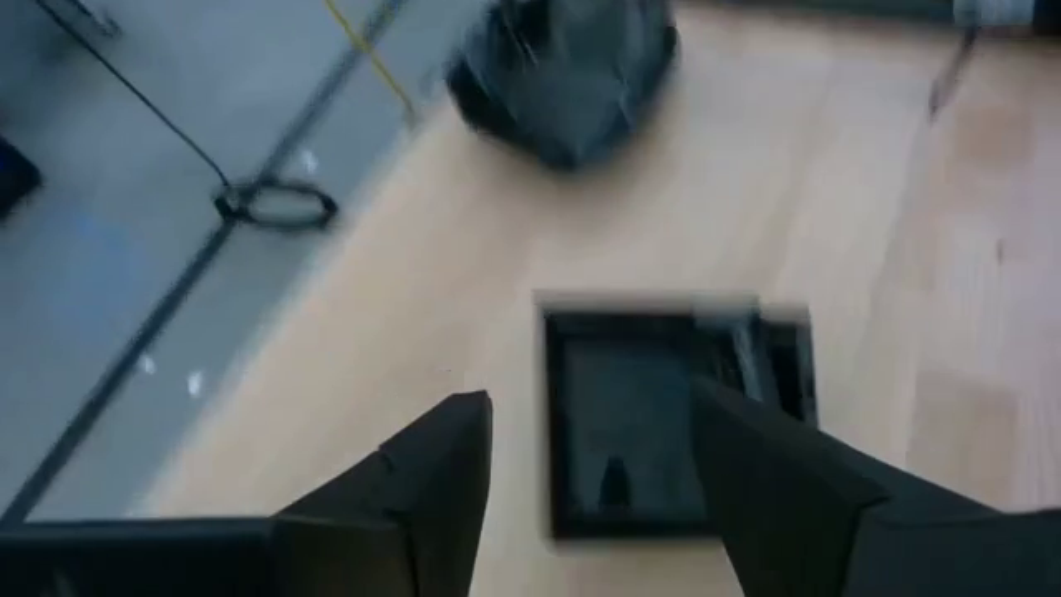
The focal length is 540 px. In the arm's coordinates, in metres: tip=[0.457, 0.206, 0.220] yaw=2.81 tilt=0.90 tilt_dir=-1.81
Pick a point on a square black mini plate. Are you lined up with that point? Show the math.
Square black mini plate: pixel (622, 398)
Where the gripper would land if lowered straight down: (593, 457)
Error right in the image ≈ 0.009 m
Error up in the image ≈ 0.015 m
Image right, in the arm's axes = (cos(yaw), sin(yaw)) = (cos(2.81), sin(2.81)) = (-0.946, 0.326)
Image up, in the arm's axes = (-sin(yaw), cos(yaw)) = (-0.326, -0.946)
Move = error right × image right + error up × image up = 0.009 × (-0.946, 0.326) + 0.015 × (-0.326, -0.946) = (-0.013, -0.011) m
Target = tip + move = (0.457, 0.206) + (-0.013, -0.011) = (0.444, 0.195) m
Length of the move = √((-0.013)² + (-0.011)²) = 0.017 m
Lined up (within 0.02 m)? 0.017 < 0.02, so yes
